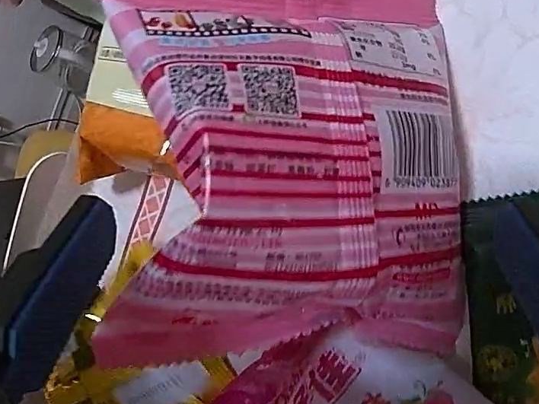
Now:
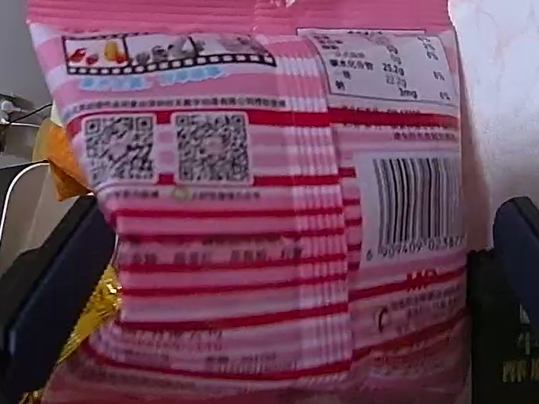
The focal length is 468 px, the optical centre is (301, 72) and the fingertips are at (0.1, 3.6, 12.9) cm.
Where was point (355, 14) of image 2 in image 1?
[362, 9]
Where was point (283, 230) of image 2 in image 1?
[325, 153]
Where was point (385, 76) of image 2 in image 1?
[391, 52]
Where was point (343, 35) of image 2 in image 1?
[355, 23]
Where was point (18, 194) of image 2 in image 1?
[34, 184]
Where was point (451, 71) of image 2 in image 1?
[441, 54]
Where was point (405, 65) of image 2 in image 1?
[405, 45]
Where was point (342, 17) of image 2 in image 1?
[352, 10]
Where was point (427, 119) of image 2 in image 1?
[424, 86]
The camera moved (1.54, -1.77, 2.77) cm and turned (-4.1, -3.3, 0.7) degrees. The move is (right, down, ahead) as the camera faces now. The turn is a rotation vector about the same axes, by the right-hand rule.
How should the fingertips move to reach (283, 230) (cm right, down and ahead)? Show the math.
In image 1: (325, 153)
Lens distortion: small
Corrected for the turn = (325, 153) rotated by (4.1, 3.3, -0.7) degrees = (353, 119)
Disparity in y = 119 - 230 = -111 px
Pixels from centre = 119 - 72 = 47 px
Depth = (focal length * move down - pixels from centre * move ahead) / disparity = (468 * (-1.77) - 47 * 2.77) / (-111) = (-828.36 - 130.19) / (-111) = -958.55 / (-111) = 8.6 cm
Right of the camera = (x - centre x) * depth / focal length = (283 - 301) * 8.6 / 468 = -0.3 cm
Down from the camera = (y - centre y) * depth / focal length = (230 - 72) * 8.6 / 468 = 2.9 cm
Offset = (right, down, depth) - fingertips = (-0.3, 2.9, 8.6) - (0.1, 3.6, 12.9) = (-0.4, -0.7, -4.3) cm
Between the fingers? maybe
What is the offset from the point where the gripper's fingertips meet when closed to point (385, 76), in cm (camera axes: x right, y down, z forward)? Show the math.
In image 1: (391, 52)
Lens distortion: small
Corrected for the turn = (391, 52) rotated by (4.1, 3.3, -0.7) degrees = (419, 17)
Disparity in y = 17 - 76 = -59 px
Pixels from centre = 17 - 72 = -55 px
Depth = (focal length * move down - pixels from centre * move ahead) / disparity = (468 * (-1.77) - (-55) * 2.77) / (-59) = (-828.36 - (-152.35)) / (-59) = -676.01 / (-59) = 11.5 cm
Right of the camera = (x - centre x) * depth / focal length = (385 - 301) * 11.5 / 468 = 2.1 cm
Down from the camera = (y - centre y) * depth / focal length = (76 - 72) * 11.5 / 468 = 0.1 cm
Offset = (right, down, depth) - fingertips = (2.1, 0.1, 11.5) - (0.1, 3.6, 12.9) = (2.0, -3.5, -1.4) cm
Between the fingers? no
